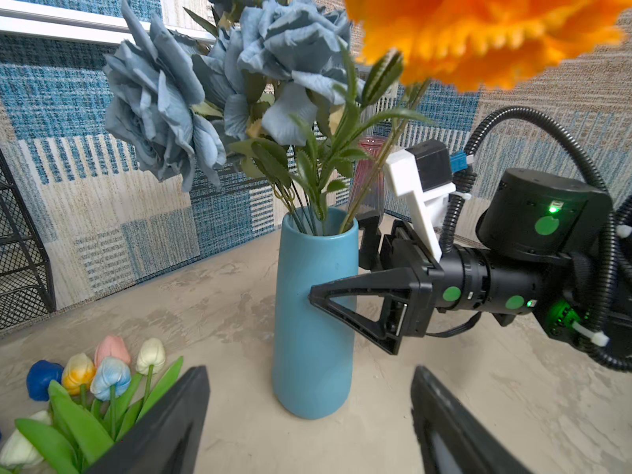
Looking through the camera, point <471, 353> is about 41 centimeters away.
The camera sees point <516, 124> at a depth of 60 centimeters.
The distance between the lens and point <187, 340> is 39 centimeters.
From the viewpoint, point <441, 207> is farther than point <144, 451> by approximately 16 centimeters.
